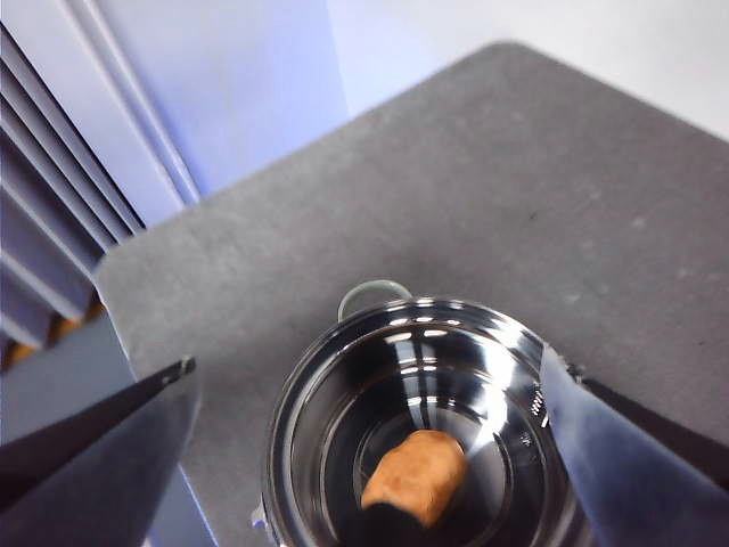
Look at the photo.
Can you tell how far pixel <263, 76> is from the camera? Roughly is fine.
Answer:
5 feet from the camera.
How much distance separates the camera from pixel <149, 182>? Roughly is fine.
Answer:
It's about 5 feet away.
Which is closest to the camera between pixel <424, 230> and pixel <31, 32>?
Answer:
The closer one is pixel <424, 230>.
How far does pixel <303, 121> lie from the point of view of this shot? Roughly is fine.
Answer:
Somewhere near 5 feet.
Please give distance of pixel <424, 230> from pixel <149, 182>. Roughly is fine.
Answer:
Approximately 3 feet.
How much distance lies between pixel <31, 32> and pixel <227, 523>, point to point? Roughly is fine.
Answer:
About 4 feet.
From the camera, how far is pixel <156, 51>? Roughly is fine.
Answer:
It's about 4 feet away.
